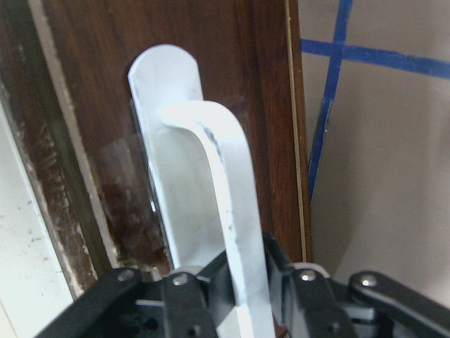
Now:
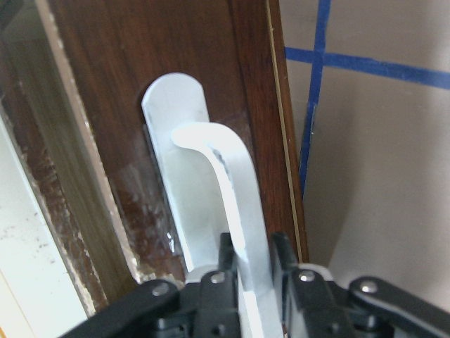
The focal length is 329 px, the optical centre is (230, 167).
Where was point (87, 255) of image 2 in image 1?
[86, 252]
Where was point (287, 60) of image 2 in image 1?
[303, 52]
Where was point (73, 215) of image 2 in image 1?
[72, 206]
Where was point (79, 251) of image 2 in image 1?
[77, 246]
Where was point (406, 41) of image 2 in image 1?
[436, 34]
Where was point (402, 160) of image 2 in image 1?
[424, 160]
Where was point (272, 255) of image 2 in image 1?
moved
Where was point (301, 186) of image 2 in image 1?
[309, 188]
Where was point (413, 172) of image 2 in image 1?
[435, 173]
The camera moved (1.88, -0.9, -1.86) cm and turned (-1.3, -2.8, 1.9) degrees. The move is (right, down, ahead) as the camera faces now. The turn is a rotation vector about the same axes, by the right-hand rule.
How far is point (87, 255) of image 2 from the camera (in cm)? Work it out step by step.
Match in image 1: (86, 252)
Lens distortion: small
Without the rotation = (86, 252) rotated by (1.3, 2.8, -1.9) degrees = (108, 247)
Parallax in x = 108 - 87 = 21 px
Pixels from centre = 108 - 230 = -122 px
Depth = (focal length * move right - pixels from centre * move ahead) / parallax = (329 * 1.88 - (-122) * (-1.86)) / 21 = (618.52 - 226.92) / 21 = 391.6 / 21 = 18.6 cm
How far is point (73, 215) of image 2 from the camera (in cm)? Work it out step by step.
Match in image 1: (72, 206)
Lens distortion: small
Without the rotation = (72, 206) rotated by (1.3, 2.8, -1.9) degrees = (93, 203)
Parallax in x = 93 - 73 = 20 px
Pixels from centre = 93 - 230 = -137 px
Depth = (focal length * move right - pixels from centre * move ahead) / parallax = (329 * 1.88 - (-137) * (-1.86)) / 20 = (618.52 - 254.82) / 20 = 363.7 / 20 = 18.2 cm
